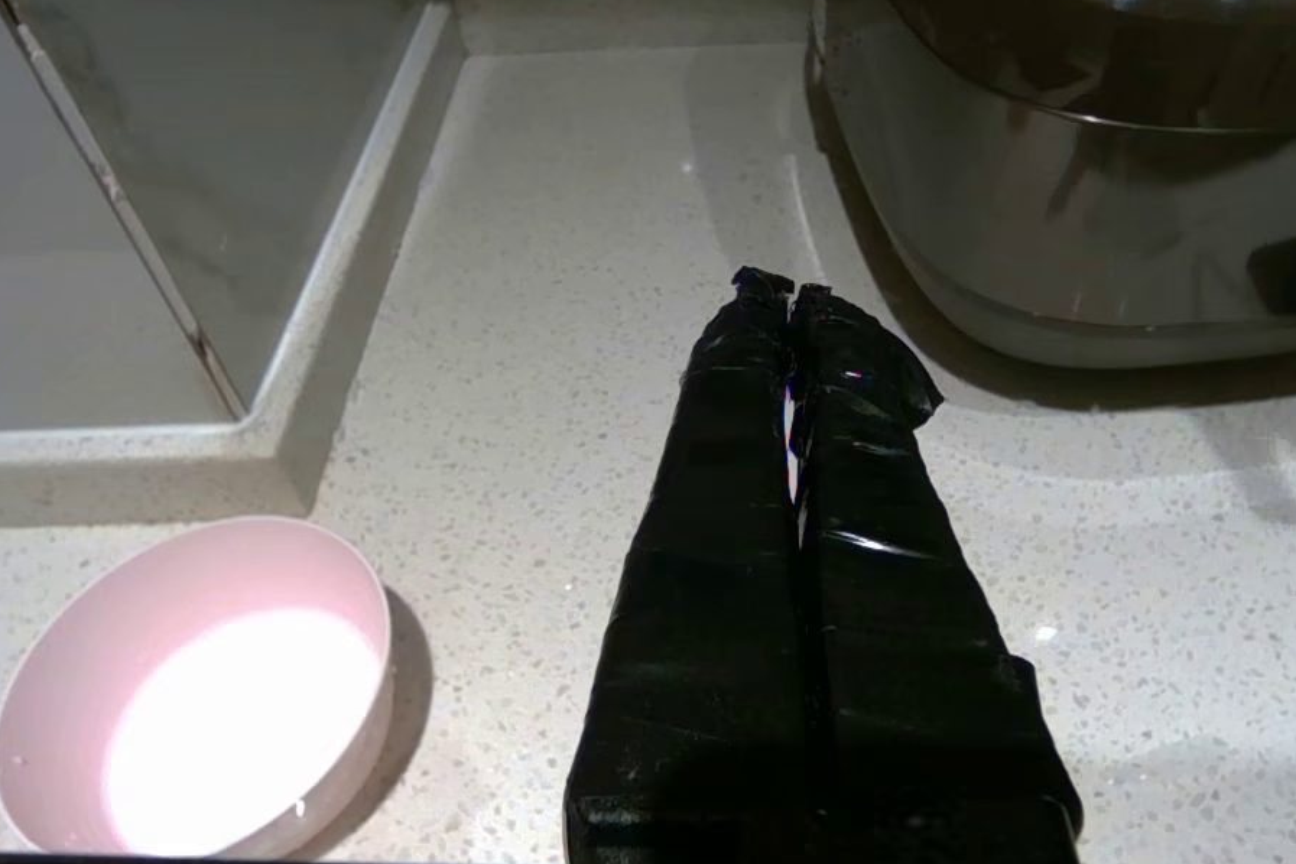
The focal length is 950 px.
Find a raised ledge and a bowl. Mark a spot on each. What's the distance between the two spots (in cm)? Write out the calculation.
Raised ledge: pixel (343, 294), depth ≈ 42.1 cm
Bowl: pixel (197, 691), depth ≈ 32.3 cm
Offset across the image ≈ 14.6 cm
Depth offset = 42.1 − 32.3 = 9.8 cm
Total distance = √(offset across the image² + depth offset²) = √(14.6² + 9.8²) = 17.6 cm
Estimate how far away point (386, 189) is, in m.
0.477
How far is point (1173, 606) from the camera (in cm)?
33.9
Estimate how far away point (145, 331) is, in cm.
30.3
